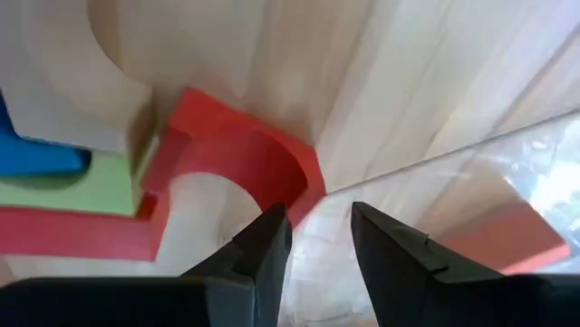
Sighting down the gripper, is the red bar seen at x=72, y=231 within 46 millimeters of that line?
No.
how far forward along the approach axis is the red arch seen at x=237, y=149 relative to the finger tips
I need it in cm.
2 centimeters.
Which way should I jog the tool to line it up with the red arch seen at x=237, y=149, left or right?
Left.
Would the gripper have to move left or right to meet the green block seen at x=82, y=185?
Left.
